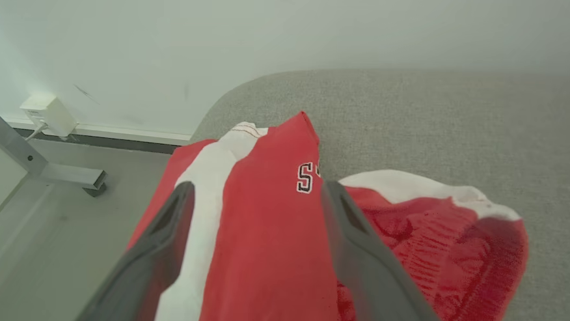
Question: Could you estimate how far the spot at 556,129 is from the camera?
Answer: Looks like 23.1 cm.

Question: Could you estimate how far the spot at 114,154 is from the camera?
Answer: Looks like 71.1 cm.

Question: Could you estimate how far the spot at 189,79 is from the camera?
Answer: Looks like 50.7 cm.

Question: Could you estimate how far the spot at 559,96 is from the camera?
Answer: Looks like 26.3 cm.

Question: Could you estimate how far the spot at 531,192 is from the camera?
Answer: Looks like 19.3 cm.

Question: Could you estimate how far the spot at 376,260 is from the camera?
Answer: Looks like 7.5 cm.

